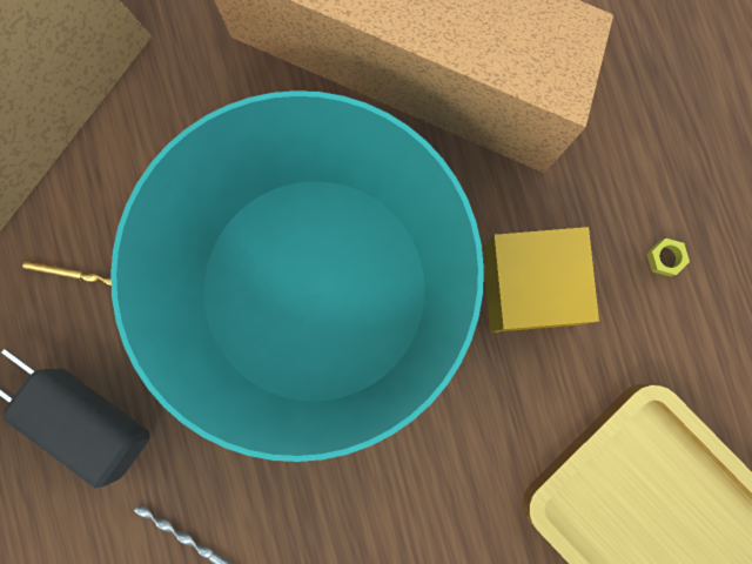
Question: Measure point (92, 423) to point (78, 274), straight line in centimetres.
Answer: 6.3 centimeters

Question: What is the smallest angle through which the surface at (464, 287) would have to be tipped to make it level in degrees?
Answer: 81°

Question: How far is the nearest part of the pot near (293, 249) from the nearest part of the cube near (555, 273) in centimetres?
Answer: 1.4 centimeters

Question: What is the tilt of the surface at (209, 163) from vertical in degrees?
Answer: 11°

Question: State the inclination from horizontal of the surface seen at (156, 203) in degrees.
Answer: 81°

